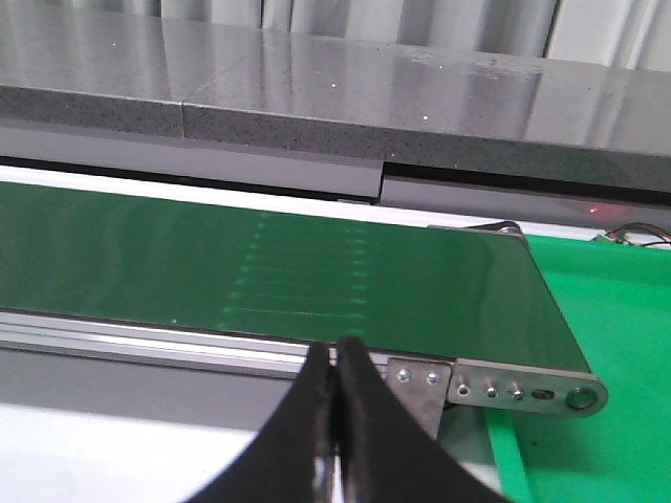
[request] Given point 41,423 and point 383,123, return the one closer to the camera.
[reply] point 41,423
[request] Find the distance between point 57,114 and the camera. In cm, please.
[reply] 55.7 cm
[request] What's the range from the camera to point 226,314? In cm, please.
[reply] 29.1 cm
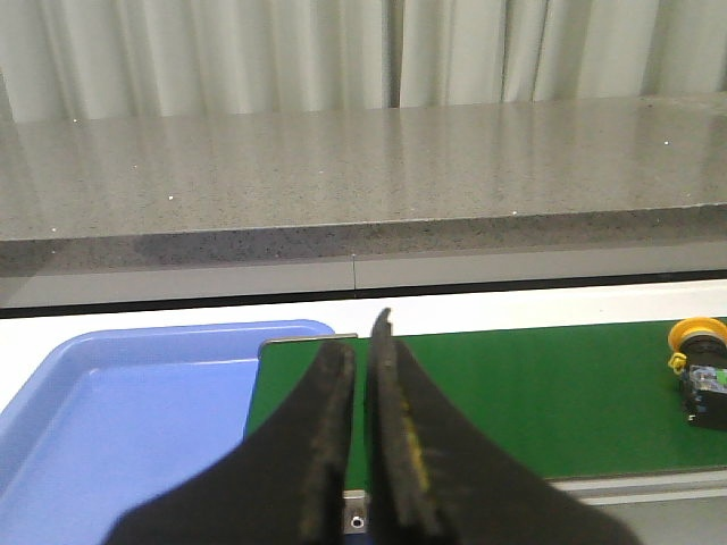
[request] Given point 688,427 and point 498,30, return the one closer to the camera.
[reply] point 688,427
[request] Find the distance between point 465,497 and the camera. In cm, please.
[reply] 6.5 cm
[request] What's the range from the camera to point 117,70? In cm, please.
[reply] 108.2 cm
